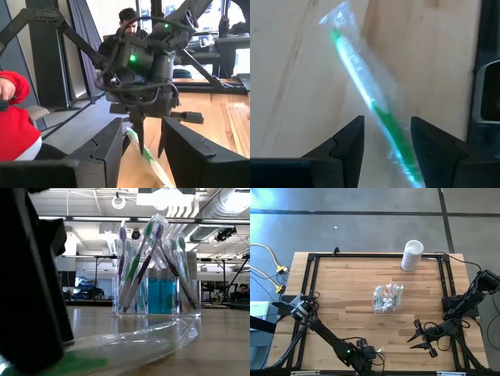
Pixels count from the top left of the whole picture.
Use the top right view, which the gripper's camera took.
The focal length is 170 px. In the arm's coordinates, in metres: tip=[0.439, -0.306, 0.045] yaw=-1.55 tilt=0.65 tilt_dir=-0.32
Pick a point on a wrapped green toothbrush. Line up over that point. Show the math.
Wrapped green toothbrush: pixel (369, 101)
Spot straight below the gripper: (386, 124)
Gap right in the picture ≈ -0.012 m
Gap up in the picture ≈ 0.014 m
Picture right, in the arm's axes = (cos(yaw), sin(yaw)) = (cos(-1.55), sin(-1.55)) = (0.021, -1.000)
Picture up, in the arm's axes = (-sin(yaw), cos(yaw)) = (1.000, 0.021)
Move = gap right × picture right + gap up × picture up = -0.012 × (0.021, -1.000) + 0.014 × (1.000, 0.021) = (0.014, 0.012) m
New position = tip + move = (0.439, -0.306) + (0.014, 0.012) = (0.453, -0.294) m
Distance to move = √(0.014² + 0.012²) = 0.018 m
Already lined up (within 0.02 m)? 0.018 < 0.02, so yes
